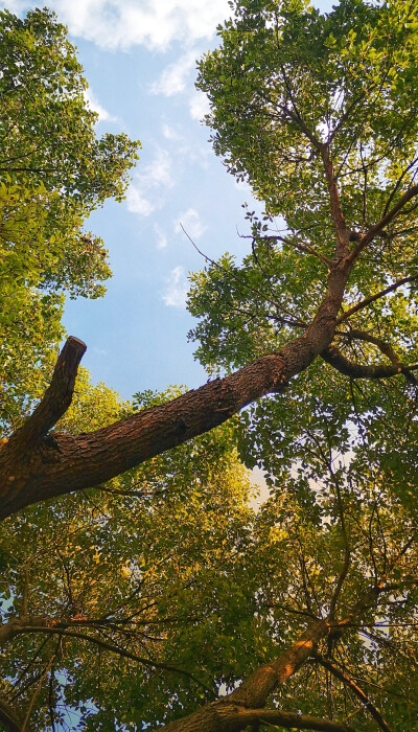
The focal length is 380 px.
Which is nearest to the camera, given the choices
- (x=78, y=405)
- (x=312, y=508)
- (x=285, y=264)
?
(x=312, y=508)

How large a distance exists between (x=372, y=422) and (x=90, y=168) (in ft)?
31.3

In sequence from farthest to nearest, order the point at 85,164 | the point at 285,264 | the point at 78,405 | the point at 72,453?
1. the point at 78,405
2. the point at 85,164
3. the point at 285,264
4. the point at 72,453

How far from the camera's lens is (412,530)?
6.10 metres

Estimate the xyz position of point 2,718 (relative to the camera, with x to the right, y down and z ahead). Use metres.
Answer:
(-2.37, 4.04, 4.30)

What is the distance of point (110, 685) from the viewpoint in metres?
6.61

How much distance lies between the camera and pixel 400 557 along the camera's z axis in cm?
653

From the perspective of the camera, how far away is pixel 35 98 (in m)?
9.09

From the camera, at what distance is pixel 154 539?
7043 mm

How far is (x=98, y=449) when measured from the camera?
9.35 feet

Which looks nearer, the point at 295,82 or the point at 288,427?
the point at 288,427

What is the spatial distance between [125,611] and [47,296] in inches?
286

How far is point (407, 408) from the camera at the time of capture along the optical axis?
23.3 feet

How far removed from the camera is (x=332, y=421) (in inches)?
269

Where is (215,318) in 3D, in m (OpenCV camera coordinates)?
(0.19, -1.31, 10.37)

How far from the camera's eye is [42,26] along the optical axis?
9.20 metres

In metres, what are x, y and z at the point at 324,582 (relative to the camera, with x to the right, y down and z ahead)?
(2.14, 4.02, 6.95)

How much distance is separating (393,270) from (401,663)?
25.4 ft

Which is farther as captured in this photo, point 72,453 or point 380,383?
point 380,383

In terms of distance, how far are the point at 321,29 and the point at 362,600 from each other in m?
10.9

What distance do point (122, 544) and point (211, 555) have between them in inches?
67.6

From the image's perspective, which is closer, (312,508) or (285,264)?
(312,508)

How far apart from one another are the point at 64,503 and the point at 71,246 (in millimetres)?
7575
